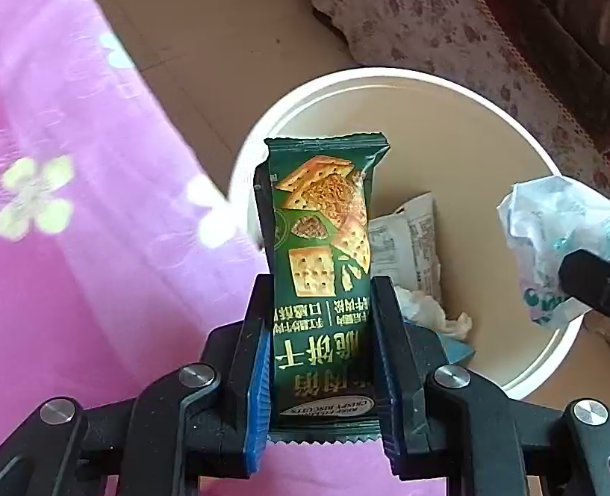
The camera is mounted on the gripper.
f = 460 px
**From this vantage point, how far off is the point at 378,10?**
approx. 0.71 m

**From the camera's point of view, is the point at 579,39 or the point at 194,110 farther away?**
the point at 194,110

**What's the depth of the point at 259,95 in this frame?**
approx. 0.79 m

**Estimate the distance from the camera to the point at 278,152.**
approx. 0.12 m

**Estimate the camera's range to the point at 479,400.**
approx. 0.07 m

